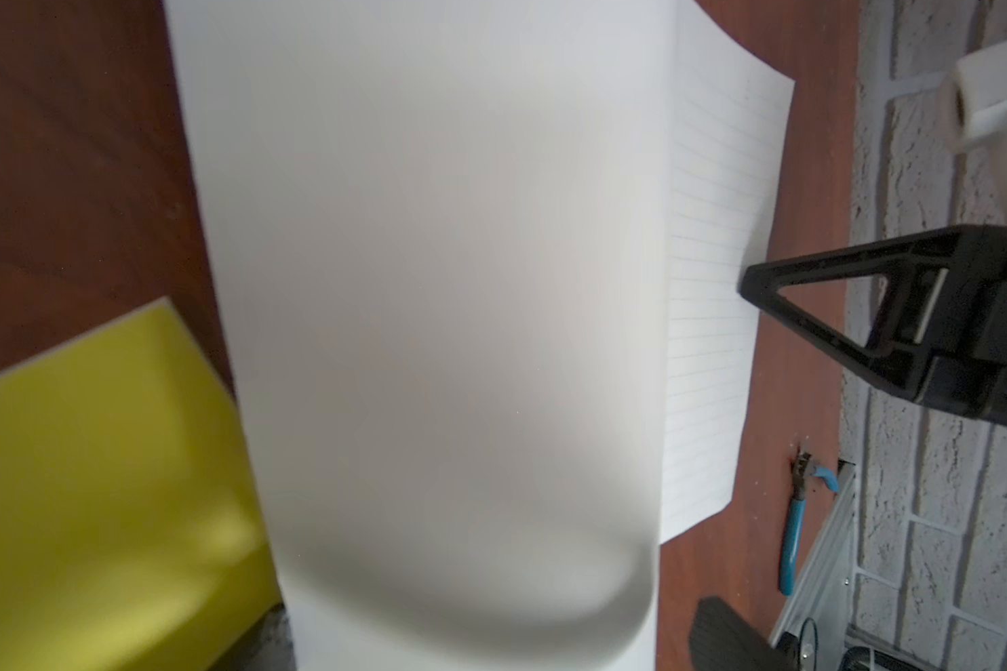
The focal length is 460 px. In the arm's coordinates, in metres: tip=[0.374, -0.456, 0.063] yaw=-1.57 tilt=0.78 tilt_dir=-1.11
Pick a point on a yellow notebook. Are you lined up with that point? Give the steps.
Yellow notebook: pixel (66, 575)
Going straight down, the gripper lands at: (411, 533)
Gap right in the picture ≈ -0.066 m
Gap up in the picture ≈ 0.017 m, ignoring height (the point only appears below the landing spot because of the viewpoint)
Picture right, in the arm's axes = (cos(yaw), sin(yaw)) = (cos(-1.57), sin(-1.57)) = (0.001, -1.000)
Picture up, in the arm's axes = (-sin(yaw), cos(yaw)) = (1.000, 0.001)
Move = gap right * picture right + gap up * picture up = -0.066 * (0.001, -1.000) + 0.017 * (1.000, 0.001) = (0.017, 0.066) m
New position = tip + move = (0.374, -0.456) + (0.017, 0.066) = (0.391, -0.390) m
Distance to move = sqrt(0.017^2 + 0.066^2) = 0.068 m
Lined up (within 0.02 m)? 0.068 >= 0.02, so no
